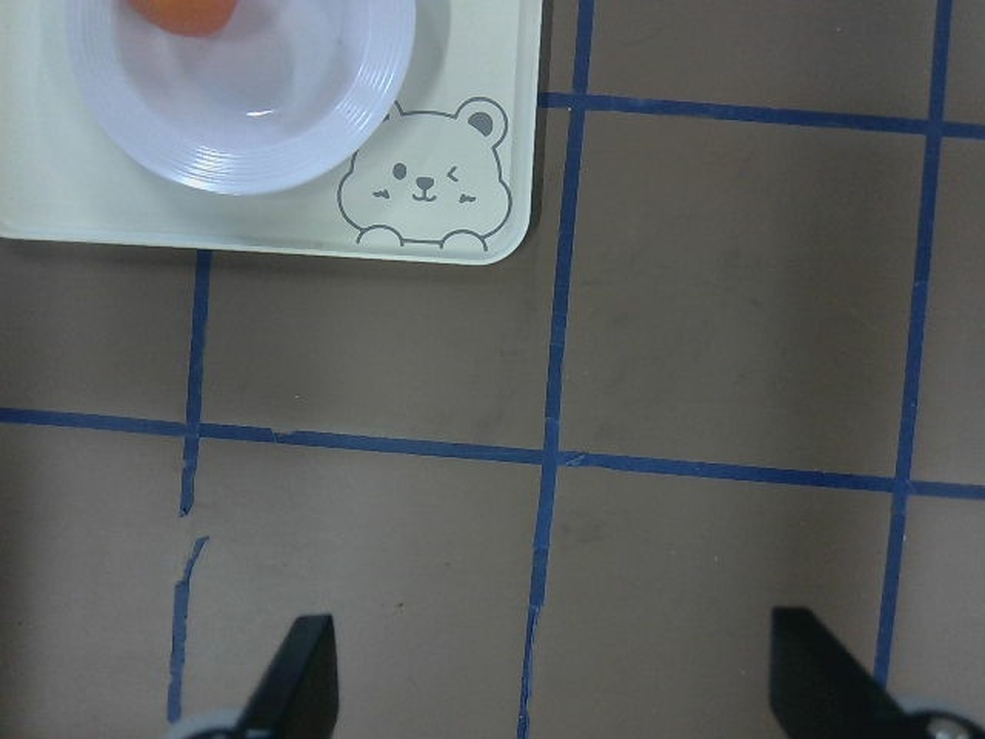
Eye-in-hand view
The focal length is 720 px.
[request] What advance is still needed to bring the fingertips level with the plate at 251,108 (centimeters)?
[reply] 34.0 centimeters
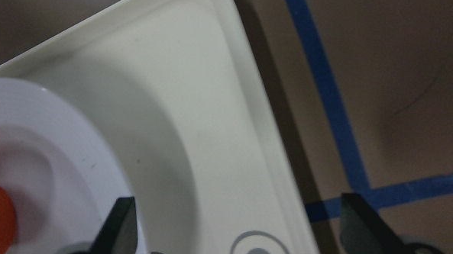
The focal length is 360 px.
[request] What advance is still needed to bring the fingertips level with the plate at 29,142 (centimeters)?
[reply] 8.3 centimeters
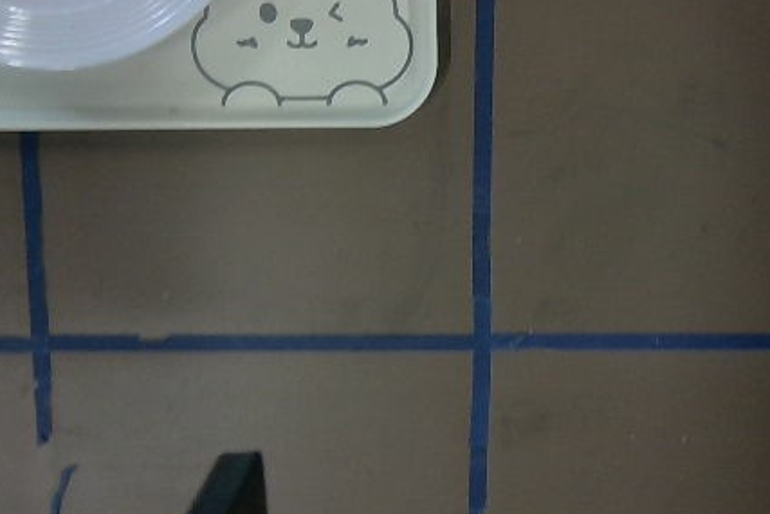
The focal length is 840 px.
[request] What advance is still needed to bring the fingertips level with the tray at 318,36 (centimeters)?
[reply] 29.6 centimeters
